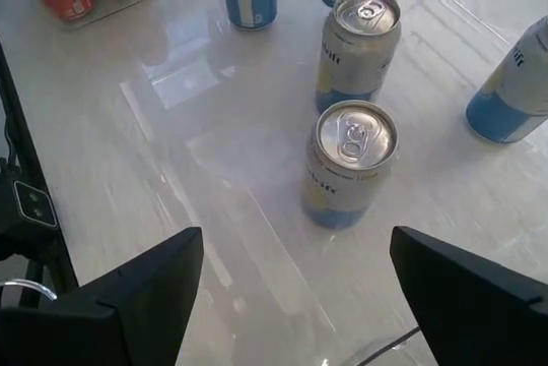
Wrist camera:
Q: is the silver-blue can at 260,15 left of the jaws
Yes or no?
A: Yes.
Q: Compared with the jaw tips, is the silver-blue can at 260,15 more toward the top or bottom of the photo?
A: Top.
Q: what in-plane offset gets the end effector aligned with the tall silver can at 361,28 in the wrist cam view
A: 6.4 centimeters to the right, 7.9 centimeters up.
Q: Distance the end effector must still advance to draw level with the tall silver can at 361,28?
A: 19.3 centimeters.
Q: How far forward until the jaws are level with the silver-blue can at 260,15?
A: 35.9 centimeters.
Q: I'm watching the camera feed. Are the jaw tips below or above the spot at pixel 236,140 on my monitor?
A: Below.
